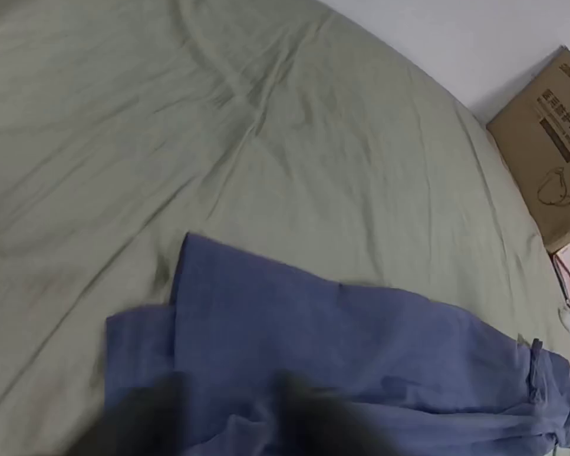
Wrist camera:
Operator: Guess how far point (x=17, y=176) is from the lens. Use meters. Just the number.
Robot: 0.173
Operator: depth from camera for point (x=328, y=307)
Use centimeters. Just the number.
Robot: 24.5
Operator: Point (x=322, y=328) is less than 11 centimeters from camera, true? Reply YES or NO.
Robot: NO
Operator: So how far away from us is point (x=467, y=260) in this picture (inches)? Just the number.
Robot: 16.9
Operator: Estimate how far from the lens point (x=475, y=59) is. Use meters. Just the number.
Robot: 0.980
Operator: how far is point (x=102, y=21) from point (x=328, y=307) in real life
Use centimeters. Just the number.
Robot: 39.8
